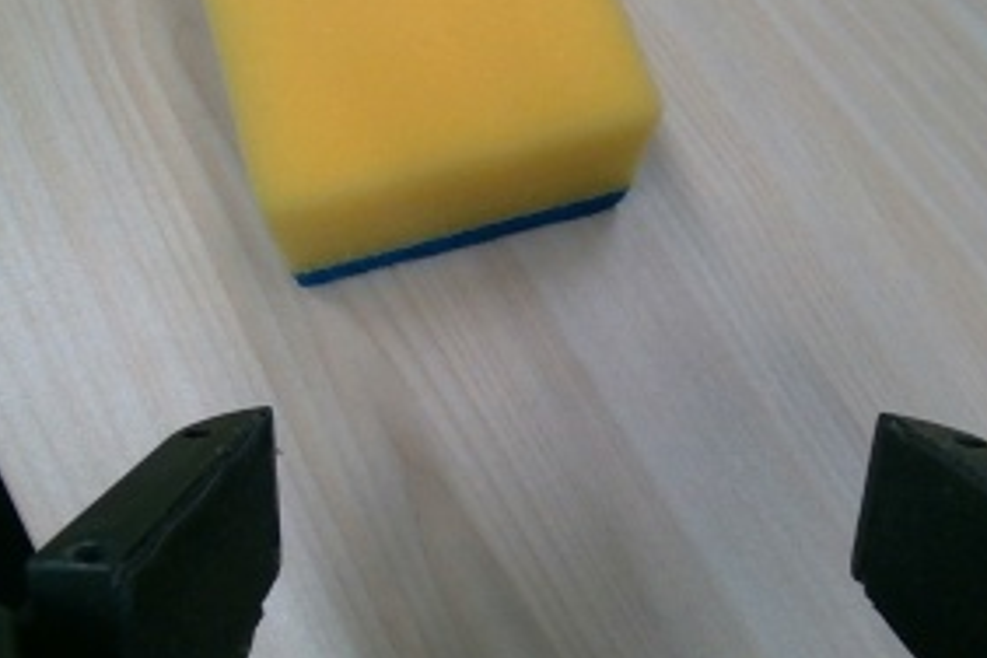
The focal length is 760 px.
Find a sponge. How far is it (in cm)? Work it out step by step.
Location: (446, 99)
Endpoints: (241, 133), (631, 35)
Apparent size = √((631 − 241)² + (133 − 35)²) = 402 px
Actual size ≈ 6.8 cm
Depth = focal length × actual size ÷ apparent size = 760 × 6.8 ÷ 402 = 12.9 cm
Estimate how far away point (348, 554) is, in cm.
14.5
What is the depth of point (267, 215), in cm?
12.4
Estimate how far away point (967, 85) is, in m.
0.169
